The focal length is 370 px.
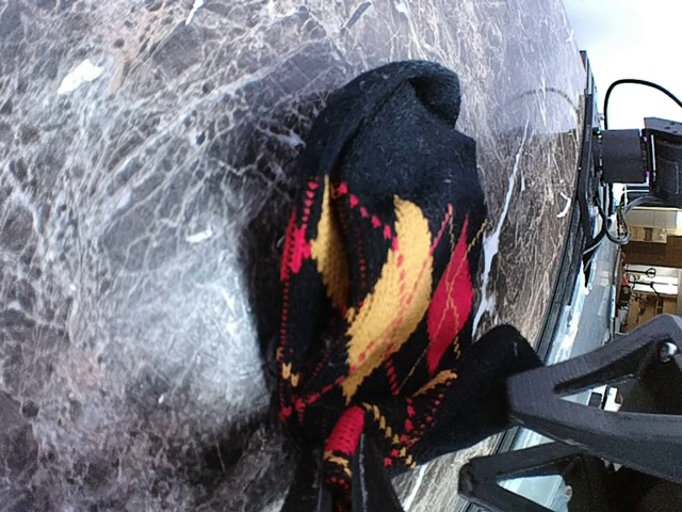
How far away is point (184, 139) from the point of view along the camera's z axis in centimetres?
6.7

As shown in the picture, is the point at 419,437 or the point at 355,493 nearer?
the point at 355,493

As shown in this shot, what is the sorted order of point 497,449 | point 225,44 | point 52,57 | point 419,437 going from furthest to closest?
point 497,449 → point 419,437 → point 225,44 → point 52,57

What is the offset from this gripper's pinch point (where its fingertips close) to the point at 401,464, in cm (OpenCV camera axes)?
(1.8, 0.7, 0.2)

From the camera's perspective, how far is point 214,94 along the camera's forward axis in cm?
7.0

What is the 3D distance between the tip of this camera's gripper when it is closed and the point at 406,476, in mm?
59

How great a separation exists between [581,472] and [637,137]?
35.7 centimetres

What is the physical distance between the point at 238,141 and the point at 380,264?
40mm

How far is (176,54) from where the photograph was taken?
6.3 cm

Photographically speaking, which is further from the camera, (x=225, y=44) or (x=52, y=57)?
(x=225, y=44)

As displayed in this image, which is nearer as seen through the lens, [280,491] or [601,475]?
[280,491]

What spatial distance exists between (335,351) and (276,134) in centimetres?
5.0

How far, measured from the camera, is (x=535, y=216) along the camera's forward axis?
0.668 ft

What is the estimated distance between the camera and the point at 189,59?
2.54 inches

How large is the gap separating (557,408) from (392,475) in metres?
0.054

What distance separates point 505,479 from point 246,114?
0.519ft

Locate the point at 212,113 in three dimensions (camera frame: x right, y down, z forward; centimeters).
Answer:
(-2.5, -3.0, 7.0)

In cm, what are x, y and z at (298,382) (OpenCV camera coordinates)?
(-0.8, 2.9, 8.1)

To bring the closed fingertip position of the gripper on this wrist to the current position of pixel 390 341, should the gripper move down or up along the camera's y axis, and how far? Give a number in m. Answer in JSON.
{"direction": "up", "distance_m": 0.033}

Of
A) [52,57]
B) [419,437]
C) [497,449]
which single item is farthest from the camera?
[497,449]

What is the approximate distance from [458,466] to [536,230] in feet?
0.483

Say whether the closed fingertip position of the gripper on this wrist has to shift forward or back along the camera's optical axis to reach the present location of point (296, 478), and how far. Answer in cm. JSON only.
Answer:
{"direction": "back", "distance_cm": 2.4}

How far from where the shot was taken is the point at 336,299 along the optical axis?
0.081m

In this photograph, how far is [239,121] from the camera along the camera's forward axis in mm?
74

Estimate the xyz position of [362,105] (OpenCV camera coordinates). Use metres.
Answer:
(0.007, -0.033, 0.075)

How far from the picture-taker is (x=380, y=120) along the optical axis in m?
0.083

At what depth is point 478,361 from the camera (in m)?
0.101
